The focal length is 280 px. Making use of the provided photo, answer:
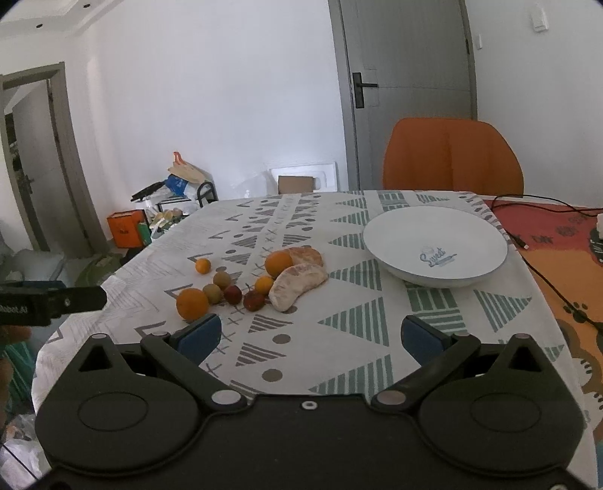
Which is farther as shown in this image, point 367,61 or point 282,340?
point 367,61

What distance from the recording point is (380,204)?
0.562 meters

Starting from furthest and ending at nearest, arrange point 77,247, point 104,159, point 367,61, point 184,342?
1. point 77,247
2. point 104,159
3. point 367,61
4. point 184,342

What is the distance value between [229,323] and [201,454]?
29.1 cm

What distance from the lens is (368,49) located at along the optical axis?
1.394 m

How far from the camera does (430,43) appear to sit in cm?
128.5

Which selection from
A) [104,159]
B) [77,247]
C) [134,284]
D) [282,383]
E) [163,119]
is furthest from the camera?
[77,247]

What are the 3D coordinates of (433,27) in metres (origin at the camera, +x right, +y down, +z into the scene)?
(0.770, -1.391, 1.220)

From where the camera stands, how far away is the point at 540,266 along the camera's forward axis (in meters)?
0.323

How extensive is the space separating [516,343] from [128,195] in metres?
2.878

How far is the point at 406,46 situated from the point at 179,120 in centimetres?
170.1

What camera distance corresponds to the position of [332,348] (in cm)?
26.6

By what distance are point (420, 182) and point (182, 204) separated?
1719 mm

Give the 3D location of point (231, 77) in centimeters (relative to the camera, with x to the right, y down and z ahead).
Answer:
(-54.4, -119.4, 162.6)

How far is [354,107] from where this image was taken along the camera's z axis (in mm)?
1602

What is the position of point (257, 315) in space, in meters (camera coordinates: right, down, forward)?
(-0.062, 0.077, 0.322)

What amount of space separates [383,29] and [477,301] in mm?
1768

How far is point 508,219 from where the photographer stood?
46.5cm

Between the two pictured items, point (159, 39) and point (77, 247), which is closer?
point (159, 39)

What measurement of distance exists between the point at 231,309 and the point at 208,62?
1982mm

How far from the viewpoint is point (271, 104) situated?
66.67 inches

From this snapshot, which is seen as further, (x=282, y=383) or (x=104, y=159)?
(x=104, y=159)

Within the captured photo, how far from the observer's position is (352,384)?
225 millimetres
